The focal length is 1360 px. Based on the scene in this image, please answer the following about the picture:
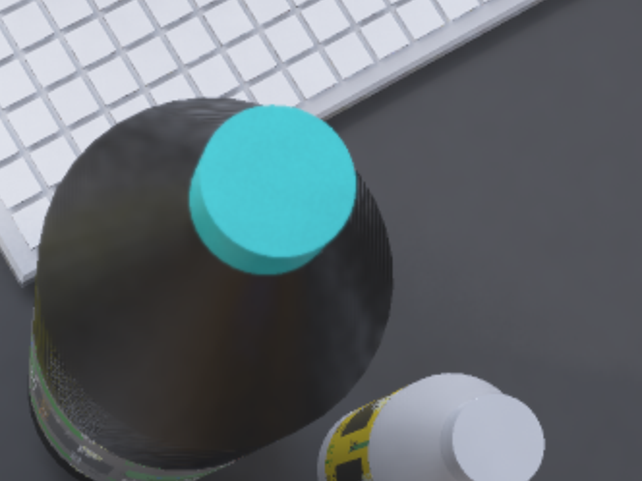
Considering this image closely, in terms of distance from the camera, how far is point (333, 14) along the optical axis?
592 mm

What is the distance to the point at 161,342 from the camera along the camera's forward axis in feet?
0.97

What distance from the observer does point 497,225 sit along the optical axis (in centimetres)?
60.4

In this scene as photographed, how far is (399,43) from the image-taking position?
59.5 cm

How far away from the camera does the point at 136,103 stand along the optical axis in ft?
1.85

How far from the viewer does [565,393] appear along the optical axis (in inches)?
23.35

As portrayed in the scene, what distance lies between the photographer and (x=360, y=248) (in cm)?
31.0

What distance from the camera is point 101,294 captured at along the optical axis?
30.2 centimetres

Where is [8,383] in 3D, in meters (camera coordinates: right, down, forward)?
(-0.126, 0.058, 0.543)

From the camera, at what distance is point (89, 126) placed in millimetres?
557
